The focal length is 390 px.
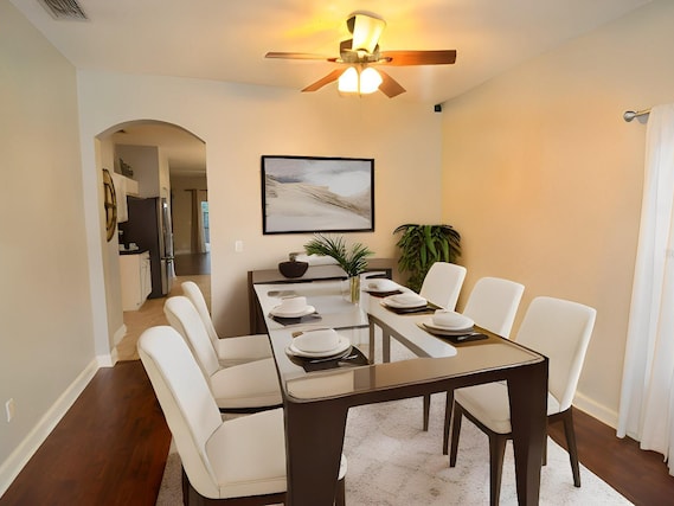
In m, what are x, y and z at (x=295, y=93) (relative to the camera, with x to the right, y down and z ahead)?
(-0.42, -1.61, 3.96)

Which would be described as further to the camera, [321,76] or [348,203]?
[348,203]

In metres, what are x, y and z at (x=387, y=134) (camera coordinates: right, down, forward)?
(0.56, -1.31, 4.34)

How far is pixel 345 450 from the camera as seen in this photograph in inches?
91.7

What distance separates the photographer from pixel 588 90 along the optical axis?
2743mm

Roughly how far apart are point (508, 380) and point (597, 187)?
1863mm

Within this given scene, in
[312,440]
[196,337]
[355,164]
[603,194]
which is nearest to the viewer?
[312,440]

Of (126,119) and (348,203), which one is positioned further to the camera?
(348,203)

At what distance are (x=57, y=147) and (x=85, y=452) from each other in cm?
214

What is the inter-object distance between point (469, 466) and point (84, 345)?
123 inches

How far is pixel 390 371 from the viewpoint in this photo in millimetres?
1446

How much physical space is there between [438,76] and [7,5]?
123 inches

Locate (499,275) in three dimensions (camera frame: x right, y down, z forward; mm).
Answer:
(1531, 212, 3737)

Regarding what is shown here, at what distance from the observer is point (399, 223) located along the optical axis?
14.7 ft

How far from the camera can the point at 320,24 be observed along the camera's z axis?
2551mm

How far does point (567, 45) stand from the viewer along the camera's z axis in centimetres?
288

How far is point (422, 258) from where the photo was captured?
4.18m

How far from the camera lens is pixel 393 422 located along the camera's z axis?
2648mm

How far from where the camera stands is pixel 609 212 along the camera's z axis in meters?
2.64

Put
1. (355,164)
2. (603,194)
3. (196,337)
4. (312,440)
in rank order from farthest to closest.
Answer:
(355,164) > (603,194) > (196,337) > (312,440)

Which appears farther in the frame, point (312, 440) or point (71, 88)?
point (71, 88)

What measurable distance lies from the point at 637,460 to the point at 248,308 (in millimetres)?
3203

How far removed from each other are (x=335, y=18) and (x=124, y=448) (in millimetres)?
2963
